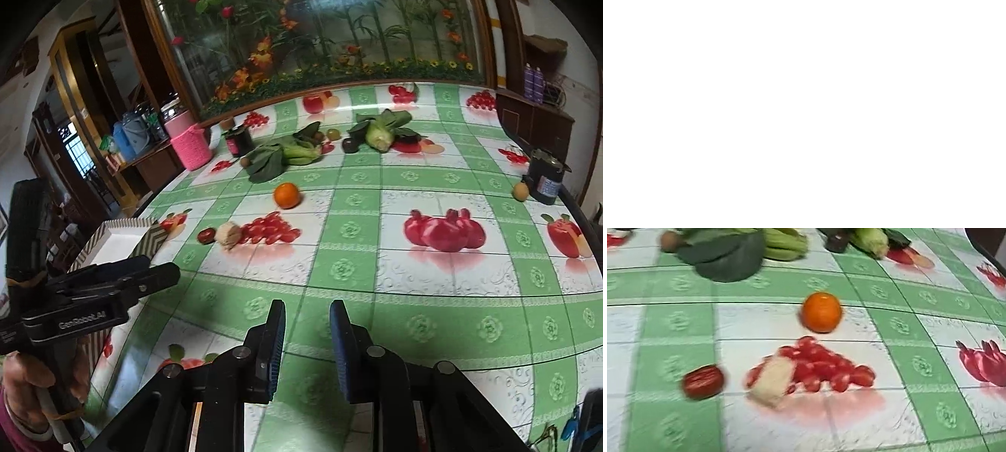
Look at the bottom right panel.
Measure the straight-line distance from the bok choy at (874, 237) to the red jujube at (703, 382). (Unit: cm) Answer in JSON. Answer: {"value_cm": 28.8}
How wide is the red jujube at (703, 382) from the gripper's point of view (cm)? Answer in JSON. Answer: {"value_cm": 2.8}
Which one is less deep in the scene, the bok choy at (874, 237) or the red jujube at (703, 382)? Answer in JSON. Answer: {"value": "red jujube"}
